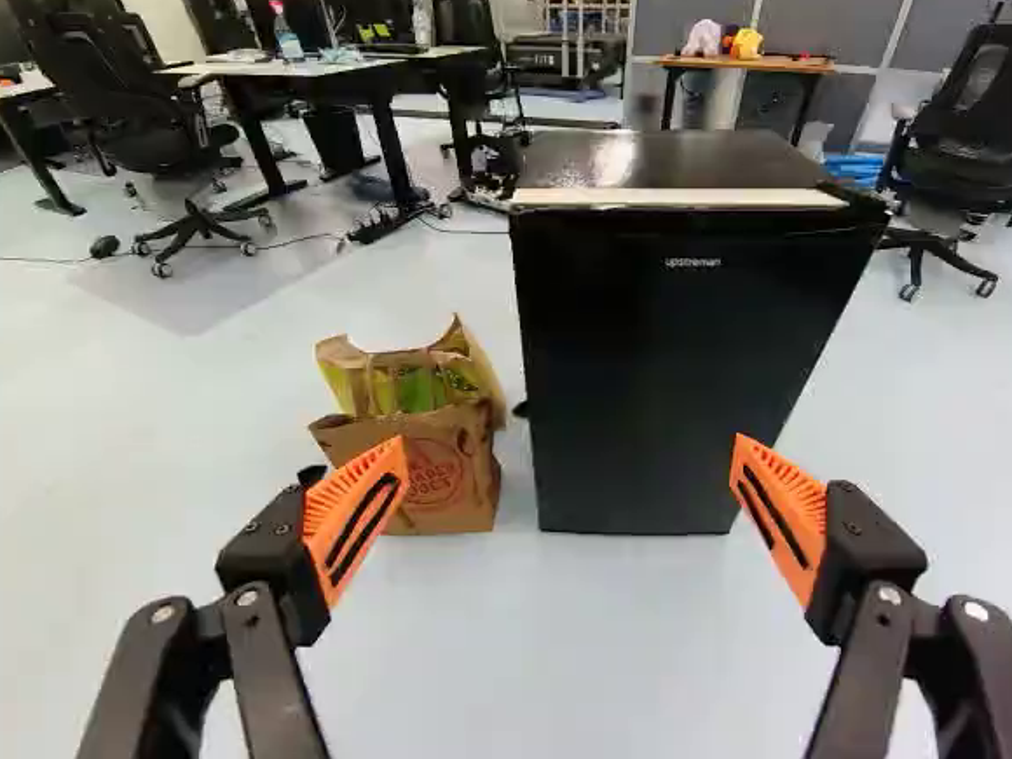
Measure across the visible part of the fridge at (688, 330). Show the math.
Actual size ≈ 44.4 cm
Edges: (520, 330), (833, 330)
Apparent size = 833 − 520 = 313 px
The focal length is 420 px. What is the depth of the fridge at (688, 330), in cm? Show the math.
Distance from the camera = focal length × actual size ÷ apparent size = 420 × 44.4 ÷ 313 = 59.6 cm
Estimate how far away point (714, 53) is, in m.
2.597
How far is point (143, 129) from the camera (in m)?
1.571
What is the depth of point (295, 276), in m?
1.915
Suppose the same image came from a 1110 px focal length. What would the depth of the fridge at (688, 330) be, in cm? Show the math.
Distance from the camera = focal length × actual size ÷ apparent size = 1110 × 44.4 ÷ 313 = 157.5 cm
